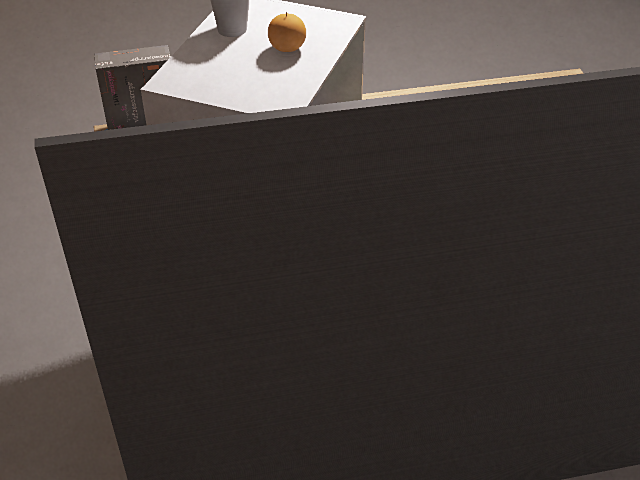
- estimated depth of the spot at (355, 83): 1.97 meters
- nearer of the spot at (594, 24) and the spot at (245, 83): the spot at (245, 83)
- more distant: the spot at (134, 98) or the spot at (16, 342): the spot at (16, 342)
